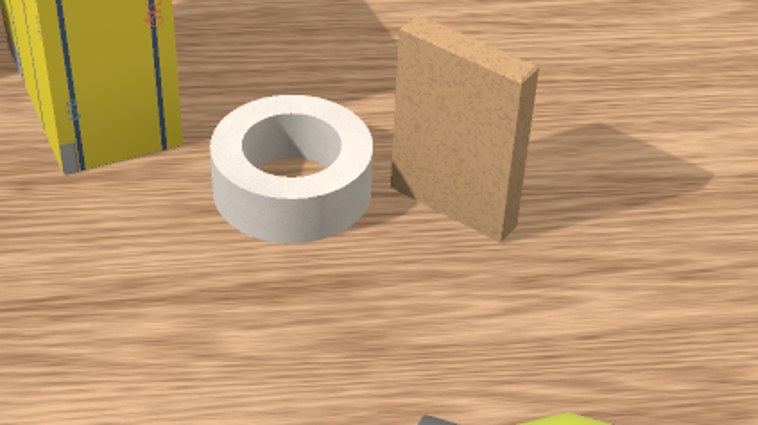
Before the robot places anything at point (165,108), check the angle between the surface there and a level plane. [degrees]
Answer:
90
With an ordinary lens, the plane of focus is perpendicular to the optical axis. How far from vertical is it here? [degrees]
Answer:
42
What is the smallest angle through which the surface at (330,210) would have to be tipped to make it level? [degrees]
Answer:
90
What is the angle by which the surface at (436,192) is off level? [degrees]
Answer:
90
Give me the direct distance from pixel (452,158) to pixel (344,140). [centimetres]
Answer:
4
